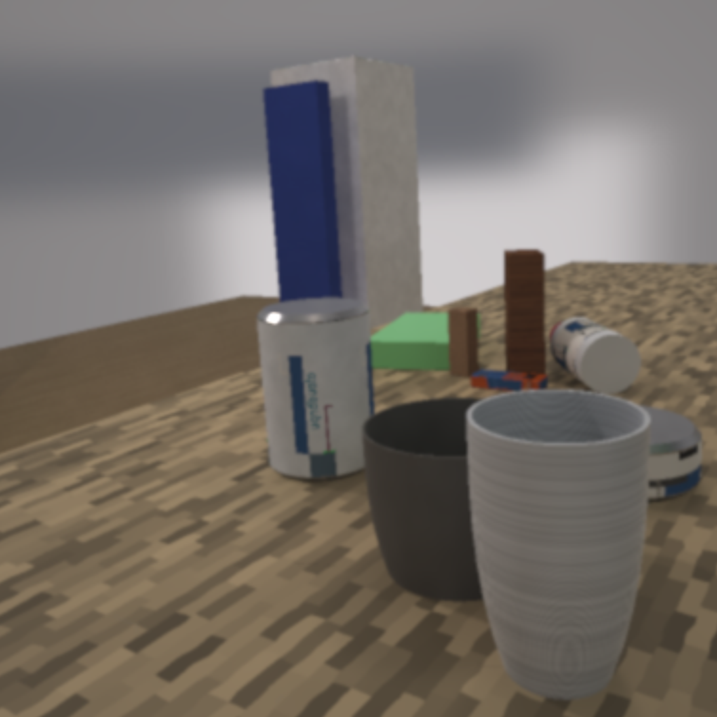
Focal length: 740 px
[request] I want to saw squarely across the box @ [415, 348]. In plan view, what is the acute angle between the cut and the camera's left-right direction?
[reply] 20 degrees
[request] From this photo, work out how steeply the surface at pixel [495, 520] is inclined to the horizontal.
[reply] 87 degrees
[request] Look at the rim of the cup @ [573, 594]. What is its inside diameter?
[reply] 6 cm
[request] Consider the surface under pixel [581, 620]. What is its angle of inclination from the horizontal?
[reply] 82 degrees
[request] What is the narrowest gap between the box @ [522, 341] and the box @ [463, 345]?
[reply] 3 cm
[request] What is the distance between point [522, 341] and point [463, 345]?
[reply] 6 cm
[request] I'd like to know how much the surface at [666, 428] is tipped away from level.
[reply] 0 degrees
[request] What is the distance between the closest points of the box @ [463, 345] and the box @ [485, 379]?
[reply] 2 cm
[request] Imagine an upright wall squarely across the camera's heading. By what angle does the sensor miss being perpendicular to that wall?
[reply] 77 degrees
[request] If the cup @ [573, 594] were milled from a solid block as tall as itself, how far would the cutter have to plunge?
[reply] 9 cm
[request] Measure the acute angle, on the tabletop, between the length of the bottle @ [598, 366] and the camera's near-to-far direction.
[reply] 3 degrees
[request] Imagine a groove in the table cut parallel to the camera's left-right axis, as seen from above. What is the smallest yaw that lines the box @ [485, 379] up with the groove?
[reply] 32 degrees
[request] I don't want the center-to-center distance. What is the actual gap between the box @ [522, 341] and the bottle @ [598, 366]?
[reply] 1 cm
